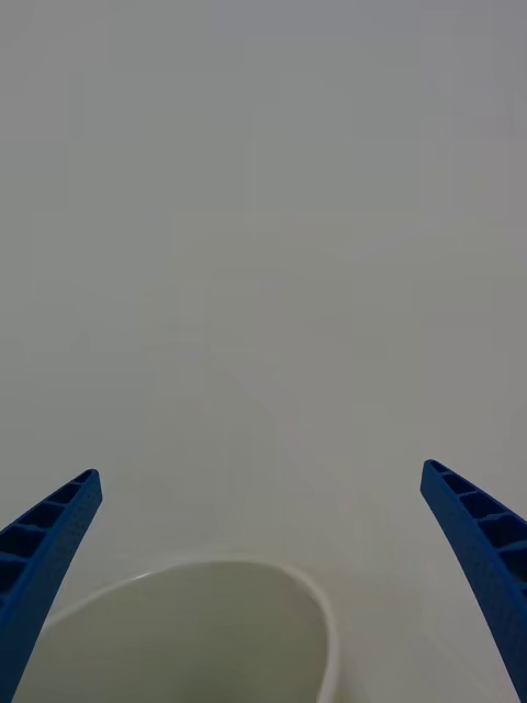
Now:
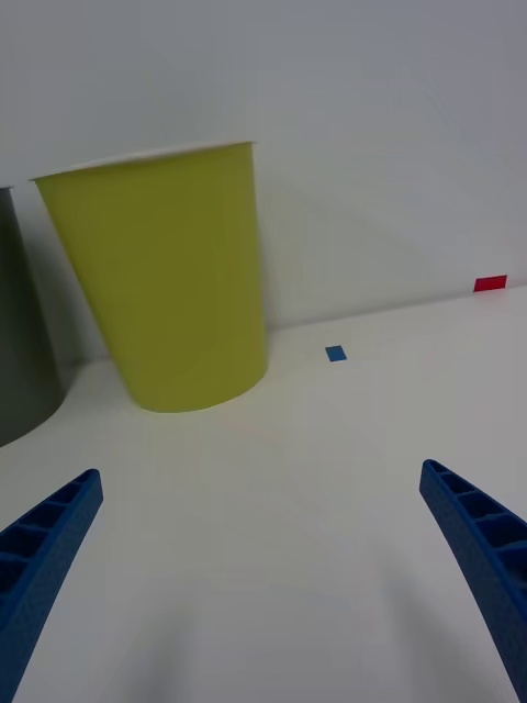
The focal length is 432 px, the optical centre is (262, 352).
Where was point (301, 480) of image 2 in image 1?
out of view
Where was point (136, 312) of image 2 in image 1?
out of view
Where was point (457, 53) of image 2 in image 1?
out of view
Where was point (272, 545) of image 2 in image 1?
out of view
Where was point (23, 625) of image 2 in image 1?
on the gripper
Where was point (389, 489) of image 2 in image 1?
out of view
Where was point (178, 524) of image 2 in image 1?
out of view
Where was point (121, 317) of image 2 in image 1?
out of view
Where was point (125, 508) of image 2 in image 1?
out of view
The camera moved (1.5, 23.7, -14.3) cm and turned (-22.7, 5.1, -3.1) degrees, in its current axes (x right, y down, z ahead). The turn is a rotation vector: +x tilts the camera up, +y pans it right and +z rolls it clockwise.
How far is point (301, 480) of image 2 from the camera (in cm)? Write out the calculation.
In image 1: out of view, so can't triangulate
Depth by eye ≈ 31.2 cm
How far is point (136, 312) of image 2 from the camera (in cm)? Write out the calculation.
In image 1: out of view, so can't triangulate
Depth by eye ≈ 37.5 cm
